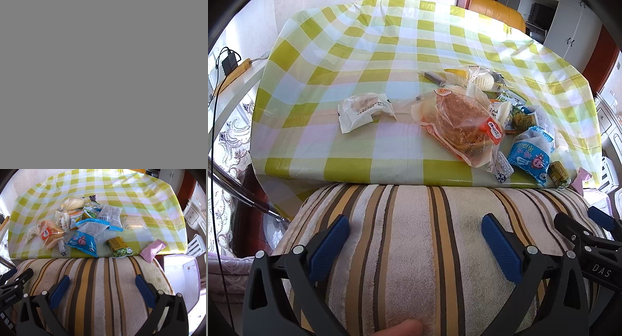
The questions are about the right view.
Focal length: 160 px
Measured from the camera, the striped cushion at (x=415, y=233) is 10 centimeters away.
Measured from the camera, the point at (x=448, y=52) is 36 centimeters away.
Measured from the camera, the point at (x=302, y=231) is 11 centimeters away.
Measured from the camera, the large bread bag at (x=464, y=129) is 15 centimeters away.
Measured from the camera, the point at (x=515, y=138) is 20 centimeters away.
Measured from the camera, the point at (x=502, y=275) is 7 centimeters away.
